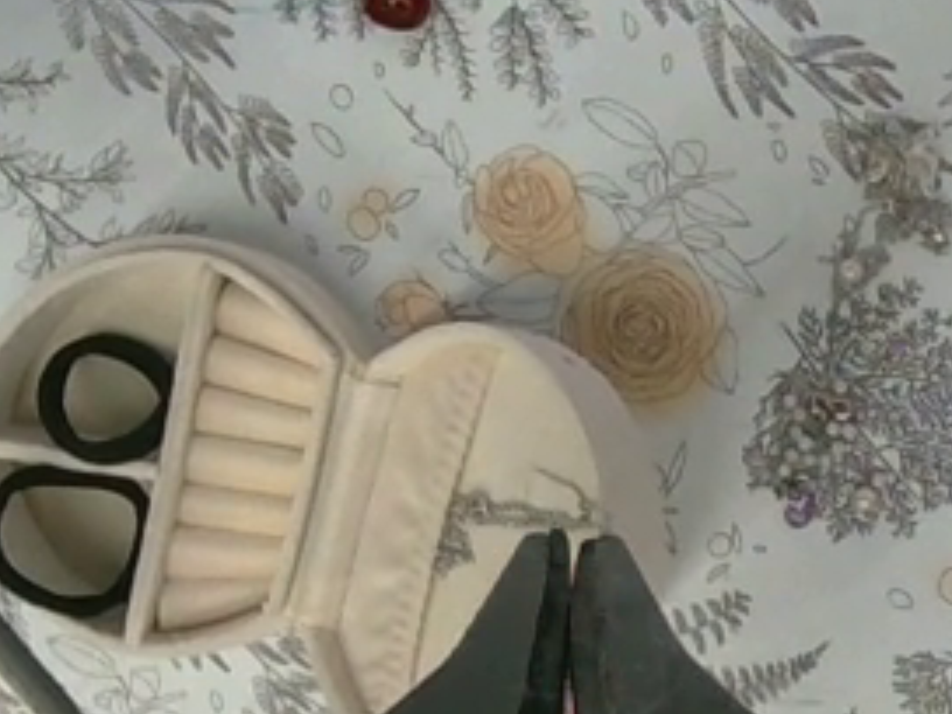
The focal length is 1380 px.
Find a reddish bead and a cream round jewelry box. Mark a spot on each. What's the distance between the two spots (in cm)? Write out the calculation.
Reddish bead: at (397, 5), depth: about 33.7 cm
Cream round jewelry box: at (348, 495), depth: about 32.2 cm
Difference in the image plane: about 12.0 cm
Depth difference = 33.7 - 32.2 = 1.5 cm
Total distance = sqrt(difference in the image plane^2 + depth difference^2) = sqrt(12.0^2 + 1.5^2) = 12.1 cm
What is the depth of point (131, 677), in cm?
36.4
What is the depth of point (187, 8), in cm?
35.2
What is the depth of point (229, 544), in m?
0.329
